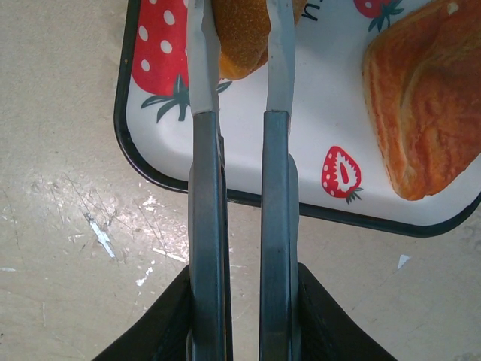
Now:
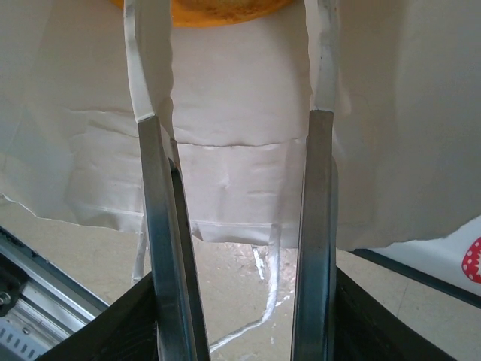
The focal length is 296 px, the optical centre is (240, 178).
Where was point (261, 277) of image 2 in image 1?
[112, 255]
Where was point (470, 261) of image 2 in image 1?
[328, 176]
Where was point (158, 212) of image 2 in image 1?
moved
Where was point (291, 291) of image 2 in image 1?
[152, 261]
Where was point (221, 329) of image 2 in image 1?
[83, 334]
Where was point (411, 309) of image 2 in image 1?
hidden
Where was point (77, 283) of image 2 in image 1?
out of view
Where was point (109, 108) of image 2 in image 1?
out of view
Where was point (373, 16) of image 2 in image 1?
out of view
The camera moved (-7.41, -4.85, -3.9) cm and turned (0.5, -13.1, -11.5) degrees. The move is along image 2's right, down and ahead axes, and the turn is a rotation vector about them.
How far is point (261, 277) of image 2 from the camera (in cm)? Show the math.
In image 1: (112, 255)
Lens distortion: small
With the camera's turn undone = (112, 255) rotated by (-0.5, 13.1, 11.5) degrees = (174, 233)
Parallax in x = 174 − 261 = -87 px
Pixels from centre = 174 − 240 = -66 px
Depth = (focal length × move right − pixels from centre × move ahead) ÷ parallax = (296 × (-7.41) − (-66) × (-3.9)) ÷ (-87) = (-2193.36 − 257.4) ÷ (-87) = -2450.76 ÷ (-87) = 28.2 cm
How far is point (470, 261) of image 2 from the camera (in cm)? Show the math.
In image 1: (328, 176)
Lens distortion: small
With the camera's turn undone = (328, 176) rotated by (-0.5, 13.1, 11.5) degrees = (406, 205)
Parallax in x = 406 − 470 = -64 px
Pixels from centre = 406 − 240 = 166 px
Depth = (focal length × move right − pixels from centre × move ahead) ÷ parallax = (296 × (-7.41) − 166 × (-3.9)) ÷ (-64) = (-2193.36 − (-647.4)) ÷ (-64) = -1545.96 ÷ (-64) = 24.2 cm
